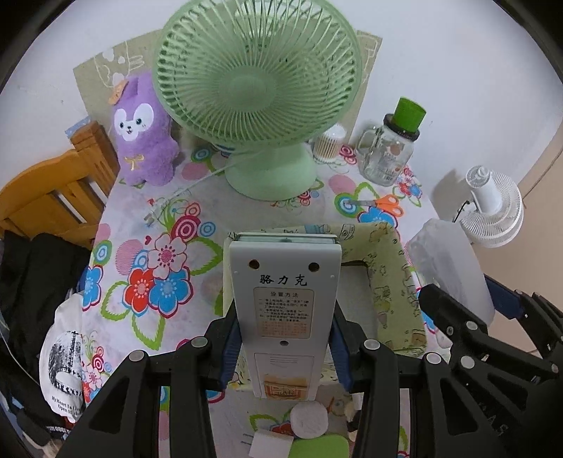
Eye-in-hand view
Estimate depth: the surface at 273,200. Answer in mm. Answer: 369
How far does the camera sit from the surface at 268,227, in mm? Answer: 343
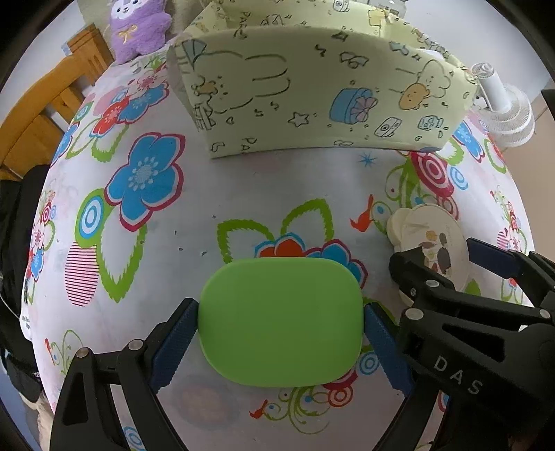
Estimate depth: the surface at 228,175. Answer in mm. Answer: 147
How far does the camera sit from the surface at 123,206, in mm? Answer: 140
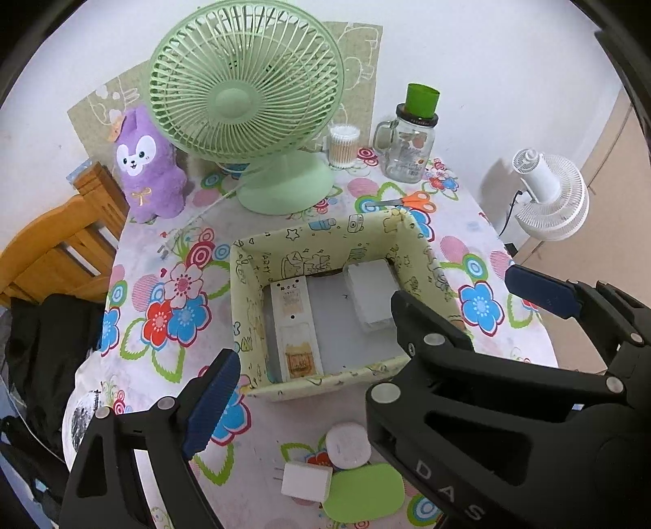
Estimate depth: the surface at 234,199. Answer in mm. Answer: 413
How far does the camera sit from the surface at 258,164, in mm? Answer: 408
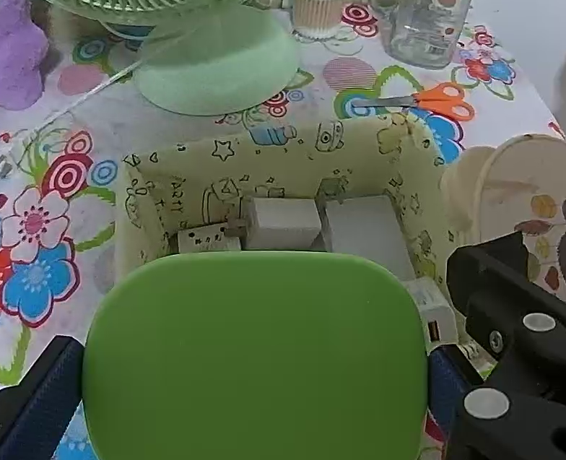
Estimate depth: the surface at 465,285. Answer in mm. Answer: 116
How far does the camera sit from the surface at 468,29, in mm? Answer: 501
